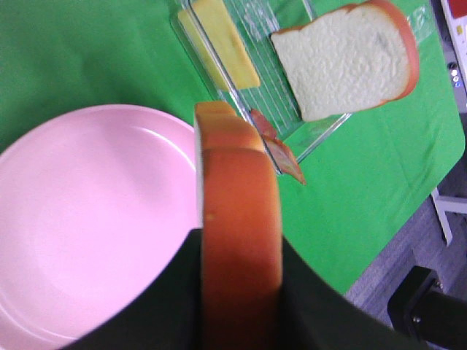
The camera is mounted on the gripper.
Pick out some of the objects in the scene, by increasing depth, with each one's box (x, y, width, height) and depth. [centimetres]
- yellow cheese slice: [178, 0, 82, 90]; 27.7 cm
- pink plate: [0, 105, 198, 245]; 29.1 cm
- reddish-brown meat slice: [250, 109, 56, 76]; 31.4 cm

